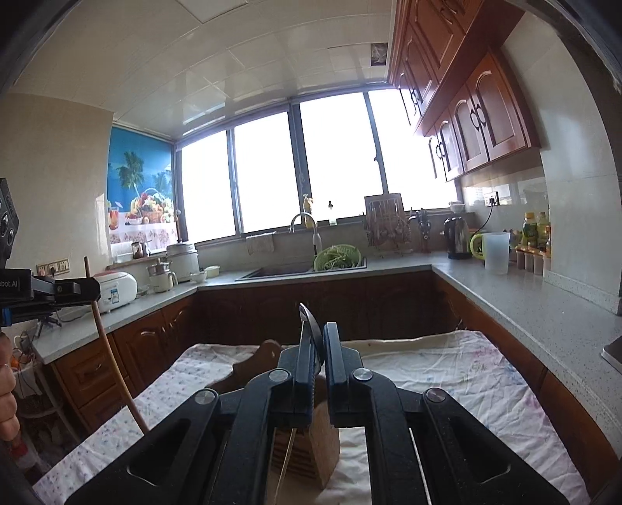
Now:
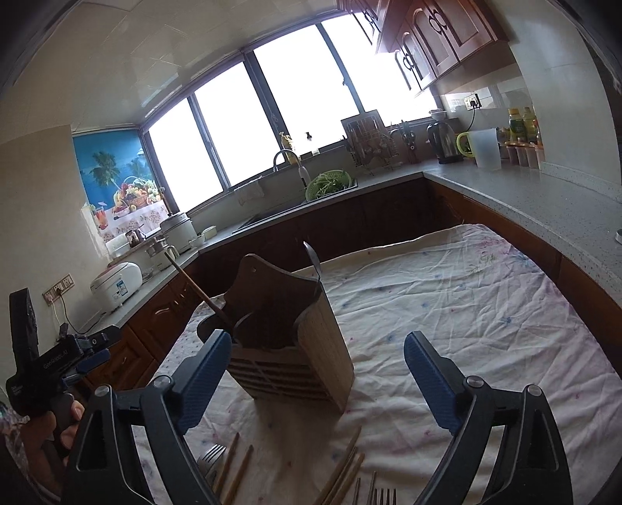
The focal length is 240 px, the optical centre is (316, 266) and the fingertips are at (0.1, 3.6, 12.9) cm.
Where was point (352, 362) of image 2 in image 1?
[340, 447]
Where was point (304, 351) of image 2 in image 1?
[310, 441]
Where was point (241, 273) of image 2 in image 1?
[258, 353]
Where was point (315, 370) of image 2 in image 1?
[313, 455]
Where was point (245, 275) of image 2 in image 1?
[263, 357]
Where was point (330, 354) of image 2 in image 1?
[327, 442]
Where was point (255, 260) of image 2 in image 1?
[275, 346]
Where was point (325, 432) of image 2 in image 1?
[306, 503]
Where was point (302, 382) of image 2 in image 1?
[296, 460]
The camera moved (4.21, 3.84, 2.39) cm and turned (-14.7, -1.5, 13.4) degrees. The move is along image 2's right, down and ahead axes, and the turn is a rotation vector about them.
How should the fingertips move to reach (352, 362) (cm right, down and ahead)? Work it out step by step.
Same point in image 1: (340, 447)
Lens distortion: too large to triangulate
Estimated depth ≈ 27.9 cm
Right of the camera ≈ 4.5 cm
Down from the camera ≈ 11.9 cm
From the fingertips = (right, down, depth) - fingertips = (4.5, 11.9, 27.9) - (0.1, 3.6, 12.9) = (4.4, 8.3, 15.0) cm
Between the fingers? no
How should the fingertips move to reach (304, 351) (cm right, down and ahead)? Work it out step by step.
Same point in image 1: (310, 441)
Lens distortion: too large to triangulate
Estimated depth ≈ 19.4 cm
Right of the camera ≈ -1.0 cm
Down from the camera ≈ 7.2 cm
From the fingertips = (right, down, depth) - fingertips = (-1.0, 7.2, 19.4) - (0.1, 3.6, 12.9) = (-1.1, 3.6, 6.5) cm
Between the fingers? no
